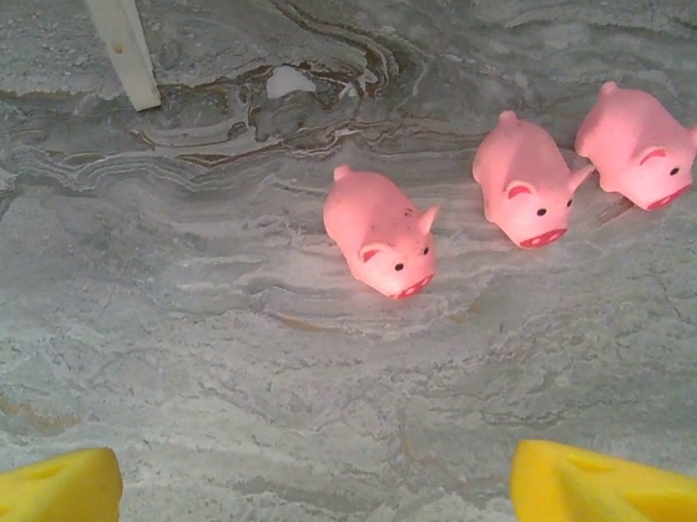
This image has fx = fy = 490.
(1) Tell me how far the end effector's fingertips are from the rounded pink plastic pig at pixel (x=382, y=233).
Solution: About 9.0cm.
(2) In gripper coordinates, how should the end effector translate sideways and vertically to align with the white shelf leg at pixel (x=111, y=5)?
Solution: Left by 6.8cm / up by 8.7cm.
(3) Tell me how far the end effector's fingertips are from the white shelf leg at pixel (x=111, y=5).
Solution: About 16.4cm.
